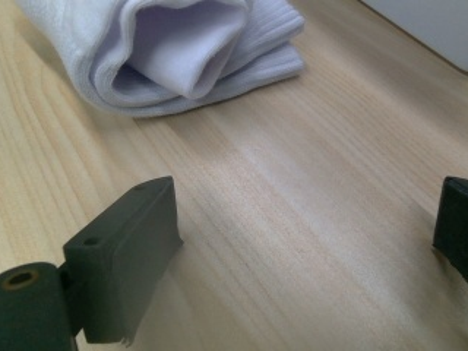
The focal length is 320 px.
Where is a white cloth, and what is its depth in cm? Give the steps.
Pixel: (163, 56)
Opposite edges: (62, 58), (300, 58)
Apparent size = 300 − 62 = 238 px
Real size ≈ 8.5 cm
Depth = focal length × real size / apparent size = 320 × 8.5 / 238 = 11.4 cm
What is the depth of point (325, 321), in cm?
9.3
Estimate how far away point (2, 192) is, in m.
0.113
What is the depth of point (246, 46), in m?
0.122
